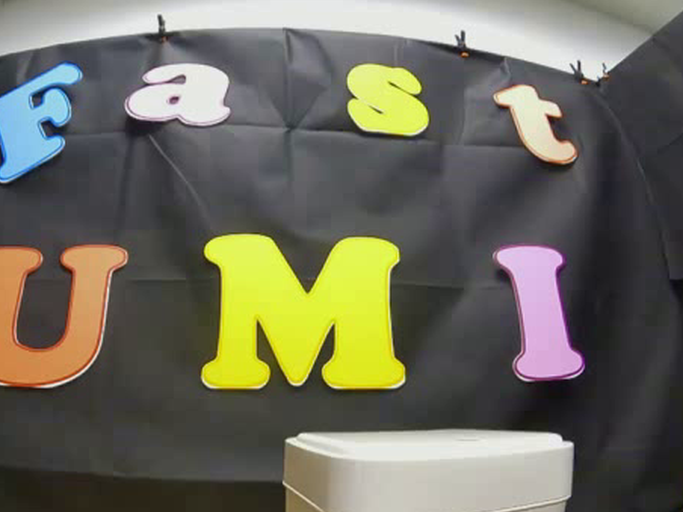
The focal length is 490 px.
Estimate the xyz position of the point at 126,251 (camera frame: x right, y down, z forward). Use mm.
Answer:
(-357, -20, 759)

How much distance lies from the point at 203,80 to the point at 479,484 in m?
0.978

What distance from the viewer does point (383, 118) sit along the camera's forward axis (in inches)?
40.57

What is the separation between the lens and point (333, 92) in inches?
39.81

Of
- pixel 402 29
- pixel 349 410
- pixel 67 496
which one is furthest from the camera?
pixel 402 29

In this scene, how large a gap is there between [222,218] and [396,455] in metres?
0.665

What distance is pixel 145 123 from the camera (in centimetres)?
87.0

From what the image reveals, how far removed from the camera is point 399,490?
0.755 feet

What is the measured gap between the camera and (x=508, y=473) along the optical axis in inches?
9.80

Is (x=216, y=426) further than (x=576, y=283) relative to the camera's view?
No

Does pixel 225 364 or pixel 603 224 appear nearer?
pixel 225 364

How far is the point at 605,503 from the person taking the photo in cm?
73.6

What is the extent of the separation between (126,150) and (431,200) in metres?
0.593

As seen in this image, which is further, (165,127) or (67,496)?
(165,127)

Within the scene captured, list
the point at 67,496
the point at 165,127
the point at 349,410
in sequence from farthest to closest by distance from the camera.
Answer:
1. the point at 165,127
2. the point at 349,410
3. the point at 67,496

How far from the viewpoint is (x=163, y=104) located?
0.900m

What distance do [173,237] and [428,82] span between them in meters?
0.757

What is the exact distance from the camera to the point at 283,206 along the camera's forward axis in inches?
34.18

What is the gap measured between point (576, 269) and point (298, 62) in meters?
0.765

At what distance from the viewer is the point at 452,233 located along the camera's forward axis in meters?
0.932

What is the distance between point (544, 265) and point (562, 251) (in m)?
0.075

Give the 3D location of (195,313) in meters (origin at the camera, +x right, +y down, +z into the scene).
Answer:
(-0.232, 0.101, 0.740)

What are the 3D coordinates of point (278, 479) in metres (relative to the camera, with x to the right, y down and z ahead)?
(-0.086, 0.383, 0.656)
